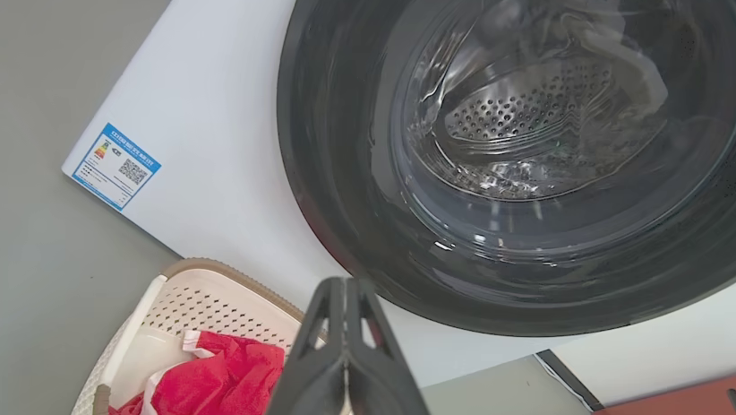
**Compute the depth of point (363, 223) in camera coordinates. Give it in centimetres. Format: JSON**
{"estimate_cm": 47.5}

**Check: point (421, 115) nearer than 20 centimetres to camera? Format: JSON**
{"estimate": false}

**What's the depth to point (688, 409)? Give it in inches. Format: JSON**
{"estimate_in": 52.5}

